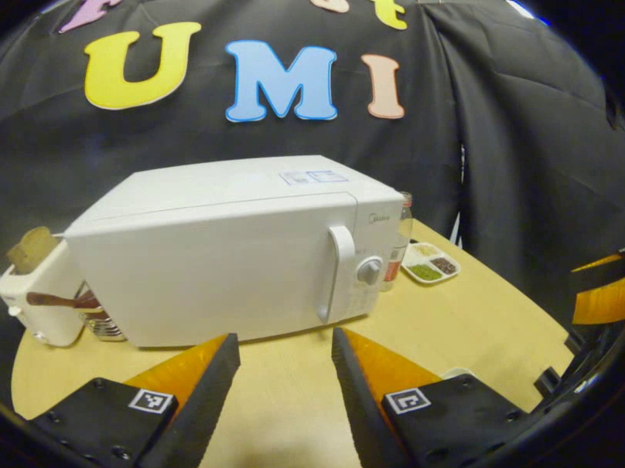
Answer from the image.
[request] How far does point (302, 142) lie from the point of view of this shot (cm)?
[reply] Maybe 72.6 cm.
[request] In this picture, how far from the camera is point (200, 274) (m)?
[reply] Roughly 0.255 m from the viewpoint.
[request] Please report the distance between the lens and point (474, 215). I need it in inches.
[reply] Point (474, 215) sits about 34.8 in away.
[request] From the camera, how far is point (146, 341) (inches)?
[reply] Roughly 11.2 in from the viewpoint.
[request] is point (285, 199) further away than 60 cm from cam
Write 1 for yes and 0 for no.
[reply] 0
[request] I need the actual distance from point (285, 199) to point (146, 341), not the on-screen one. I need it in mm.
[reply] That's roughly 325 mm.
